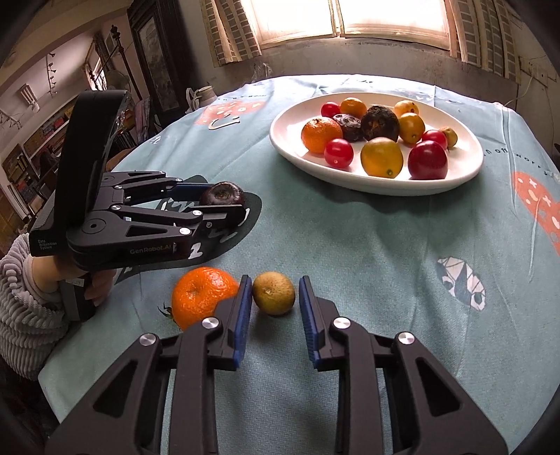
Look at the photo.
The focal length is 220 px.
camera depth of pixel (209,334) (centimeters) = 7.2
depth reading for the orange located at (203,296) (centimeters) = 10.4
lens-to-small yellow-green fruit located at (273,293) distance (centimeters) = 11.5
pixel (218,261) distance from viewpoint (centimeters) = 16.4
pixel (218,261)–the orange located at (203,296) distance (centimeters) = 6.1
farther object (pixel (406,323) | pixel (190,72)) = pixel (190,72)
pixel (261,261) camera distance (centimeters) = 15.4
